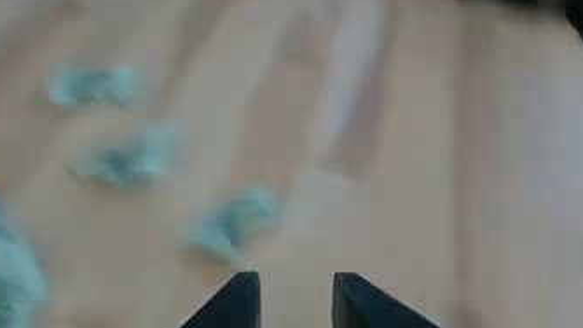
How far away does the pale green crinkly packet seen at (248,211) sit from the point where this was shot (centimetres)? Depth: 30.2 cm.
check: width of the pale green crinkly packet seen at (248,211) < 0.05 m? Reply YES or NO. YES
